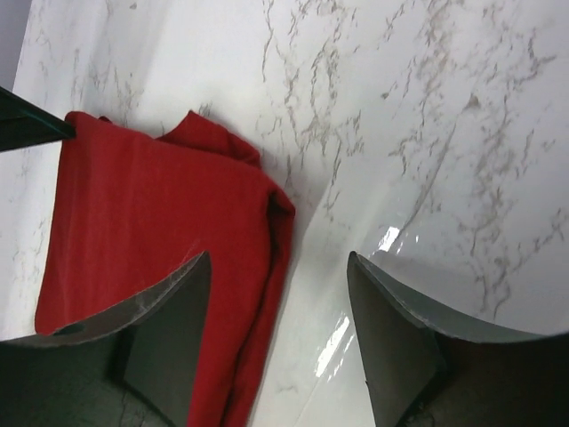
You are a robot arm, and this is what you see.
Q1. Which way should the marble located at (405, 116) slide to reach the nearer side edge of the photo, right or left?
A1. right

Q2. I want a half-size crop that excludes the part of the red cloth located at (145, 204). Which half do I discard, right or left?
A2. left

